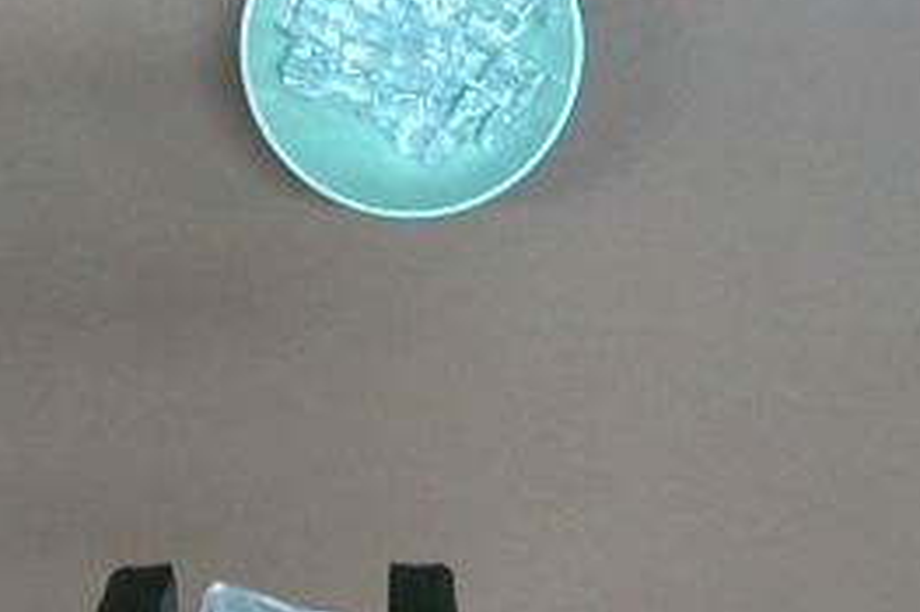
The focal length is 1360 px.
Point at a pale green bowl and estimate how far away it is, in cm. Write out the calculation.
Pixel: (334, 148)
Opposite edges: (239, 48), (582, 48)
Size in pixels = 582 - 239 = 343 px
True size ≈ 13.7 cm
Distance = focal length × true size / size in pixels = 1360 × 13.7 / 343 = 54.3 cm
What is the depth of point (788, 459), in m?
0.62
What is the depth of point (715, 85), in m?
0.58
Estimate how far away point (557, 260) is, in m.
0.60
